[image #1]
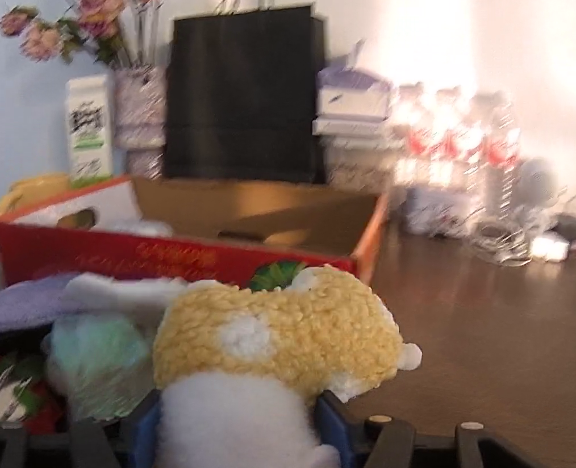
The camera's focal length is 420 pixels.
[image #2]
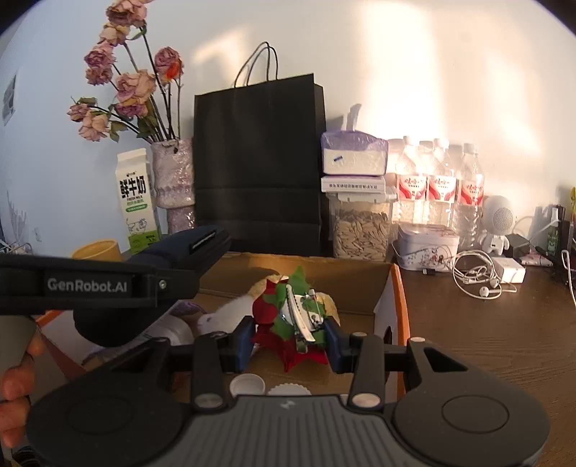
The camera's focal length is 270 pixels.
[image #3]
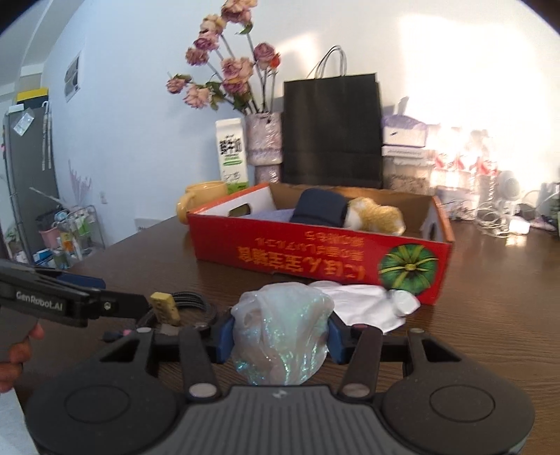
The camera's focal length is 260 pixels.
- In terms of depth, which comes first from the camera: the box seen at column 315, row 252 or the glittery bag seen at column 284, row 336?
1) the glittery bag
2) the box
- 1
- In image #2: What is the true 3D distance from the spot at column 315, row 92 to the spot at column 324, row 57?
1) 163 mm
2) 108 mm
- 1
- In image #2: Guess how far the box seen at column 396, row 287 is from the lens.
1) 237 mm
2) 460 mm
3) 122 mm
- 1
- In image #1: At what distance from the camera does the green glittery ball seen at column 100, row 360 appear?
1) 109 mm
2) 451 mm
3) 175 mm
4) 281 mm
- 3
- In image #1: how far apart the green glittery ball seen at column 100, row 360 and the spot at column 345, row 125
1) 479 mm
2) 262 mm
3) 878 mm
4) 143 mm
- 1
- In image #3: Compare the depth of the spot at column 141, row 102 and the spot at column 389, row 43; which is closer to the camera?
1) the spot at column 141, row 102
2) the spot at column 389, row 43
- 2
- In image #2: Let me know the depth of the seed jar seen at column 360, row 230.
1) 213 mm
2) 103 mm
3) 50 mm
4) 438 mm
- 4
